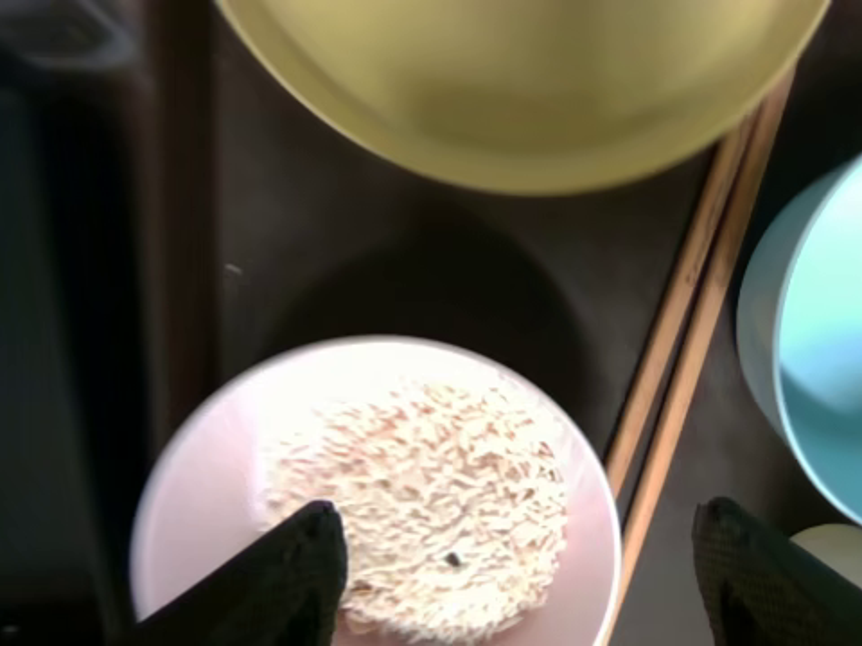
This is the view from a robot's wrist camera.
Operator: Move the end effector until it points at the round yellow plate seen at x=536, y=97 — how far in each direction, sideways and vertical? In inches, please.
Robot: right 0.3 inches, up 2.2 inches
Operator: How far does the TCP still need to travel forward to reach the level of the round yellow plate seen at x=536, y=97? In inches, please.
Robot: 4.6 inches
